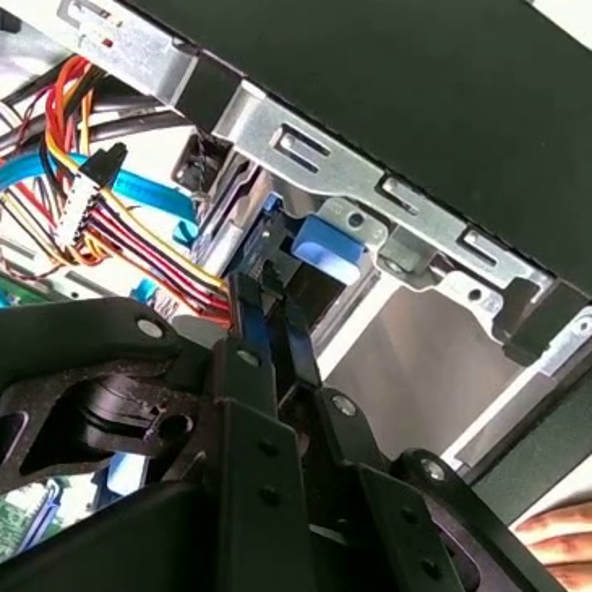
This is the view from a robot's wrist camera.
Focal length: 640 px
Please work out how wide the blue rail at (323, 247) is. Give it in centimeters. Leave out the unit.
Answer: 1.0
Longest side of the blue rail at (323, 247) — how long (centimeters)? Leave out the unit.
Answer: 1.6
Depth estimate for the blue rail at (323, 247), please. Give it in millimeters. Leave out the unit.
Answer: 147
